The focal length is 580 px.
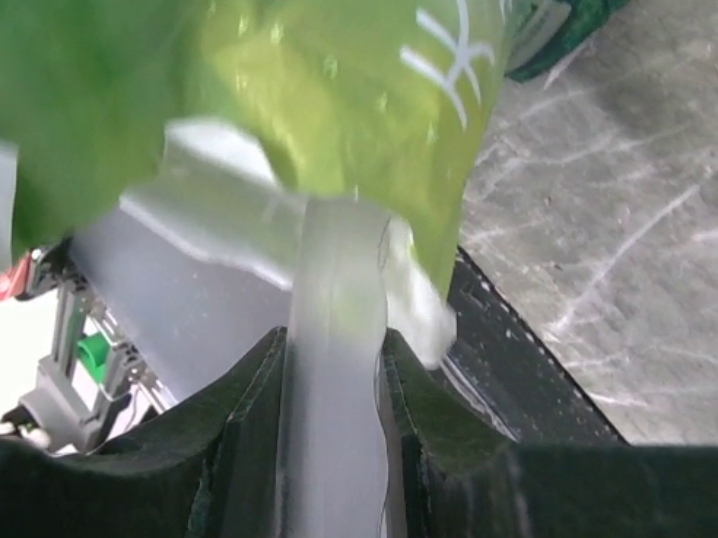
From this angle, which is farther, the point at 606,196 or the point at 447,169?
the point at 606,196

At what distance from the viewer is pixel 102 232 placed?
2.162ft

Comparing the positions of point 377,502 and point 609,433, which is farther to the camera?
point 609,433

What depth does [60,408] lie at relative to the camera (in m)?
0.905

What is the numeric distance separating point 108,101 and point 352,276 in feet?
0.213

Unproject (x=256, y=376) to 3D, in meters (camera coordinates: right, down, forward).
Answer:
(-0.019, 0.020, 0.106)

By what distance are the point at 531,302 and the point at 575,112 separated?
0.109 m

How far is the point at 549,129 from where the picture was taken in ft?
0.916

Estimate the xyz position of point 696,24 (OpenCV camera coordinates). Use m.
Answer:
(0.133, -0.096, 0.224)

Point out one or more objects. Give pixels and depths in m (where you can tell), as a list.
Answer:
- clear plastic scoop (334, 388)
- bag (244, 53): 0.123 m

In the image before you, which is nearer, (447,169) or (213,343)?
(447,169)

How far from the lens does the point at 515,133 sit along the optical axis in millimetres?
291

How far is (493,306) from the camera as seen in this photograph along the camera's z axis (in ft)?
1.124

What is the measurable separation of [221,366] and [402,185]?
50.7 centimetres

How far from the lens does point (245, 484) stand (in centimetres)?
8.4

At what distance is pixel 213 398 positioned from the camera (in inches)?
3.75

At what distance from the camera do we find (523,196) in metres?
0.302
